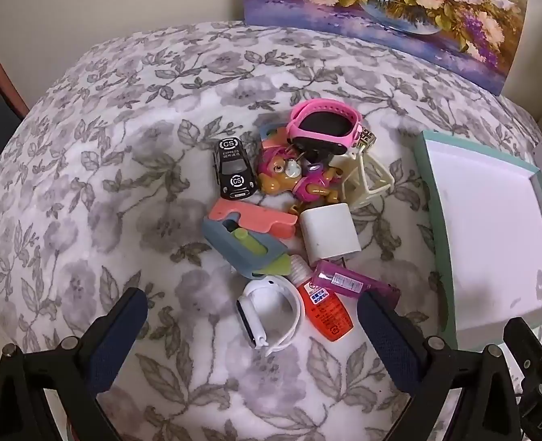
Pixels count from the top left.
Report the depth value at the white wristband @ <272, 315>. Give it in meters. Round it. 0.19m.
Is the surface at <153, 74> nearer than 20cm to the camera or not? No.
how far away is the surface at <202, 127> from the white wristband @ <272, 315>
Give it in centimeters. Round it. 22cm.
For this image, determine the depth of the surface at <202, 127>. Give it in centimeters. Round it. 27cm.
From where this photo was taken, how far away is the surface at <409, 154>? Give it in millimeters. 249mm.
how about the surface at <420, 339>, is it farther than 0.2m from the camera No.
